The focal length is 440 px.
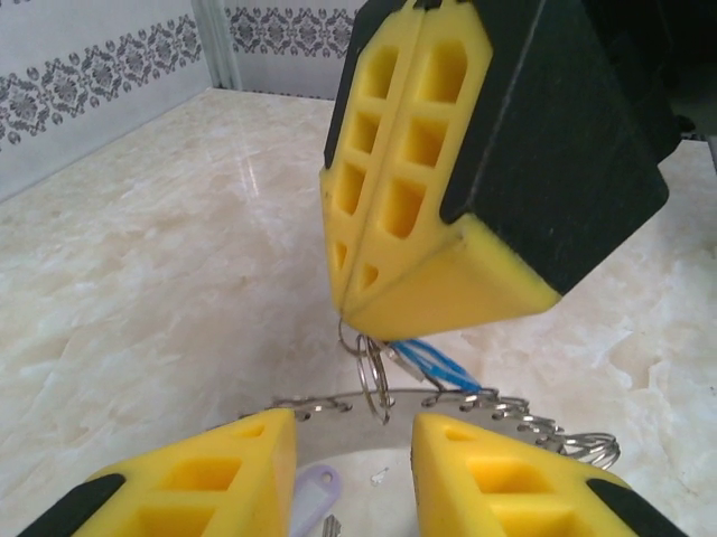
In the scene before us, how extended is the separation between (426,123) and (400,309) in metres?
0.035

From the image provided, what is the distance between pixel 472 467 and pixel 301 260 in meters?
0.318

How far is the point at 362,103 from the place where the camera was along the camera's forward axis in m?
0.095

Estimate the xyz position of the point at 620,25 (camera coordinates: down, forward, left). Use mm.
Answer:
(-46, 81, -50)

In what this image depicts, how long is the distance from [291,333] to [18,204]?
1.282 feet

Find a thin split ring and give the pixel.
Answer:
(375, 378)

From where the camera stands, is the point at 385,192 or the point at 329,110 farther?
the point at 329,110

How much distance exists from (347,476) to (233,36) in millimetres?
755

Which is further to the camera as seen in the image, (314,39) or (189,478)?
(314,39)

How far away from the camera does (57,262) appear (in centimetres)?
40.1

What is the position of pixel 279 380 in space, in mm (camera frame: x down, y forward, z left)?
(71, 288, 47)

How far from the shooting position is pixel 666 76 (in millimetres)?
87

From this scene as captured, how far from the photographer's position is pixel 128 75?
64.0 cm

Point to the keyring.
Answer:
(465, 405)

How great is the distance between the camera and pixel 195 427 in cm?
26.6

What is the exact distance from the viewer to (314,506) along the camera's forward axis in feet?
0.745

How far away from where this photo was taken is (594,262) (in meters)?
0.086

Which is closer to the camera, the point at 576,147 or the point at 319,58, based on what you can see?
the point at 576,147

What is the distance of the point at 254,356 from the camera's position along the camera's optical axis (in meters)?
0.305

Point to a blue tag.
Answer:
(435,363)
